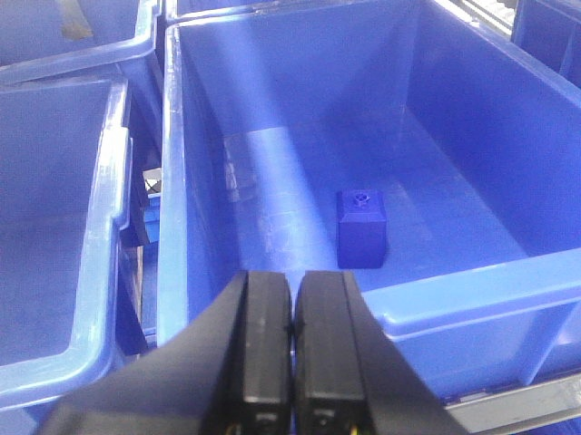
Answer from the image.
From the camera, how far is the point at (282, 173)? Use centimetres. 59.8
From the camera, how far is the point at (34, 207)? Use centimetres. 54.2
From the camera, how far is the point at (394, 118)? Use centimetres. 67.1
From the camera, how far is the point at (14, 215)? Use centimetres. 54.4
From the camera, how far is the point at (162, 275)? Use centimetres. 26.4
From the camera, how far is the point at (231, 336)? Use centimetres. 8.6
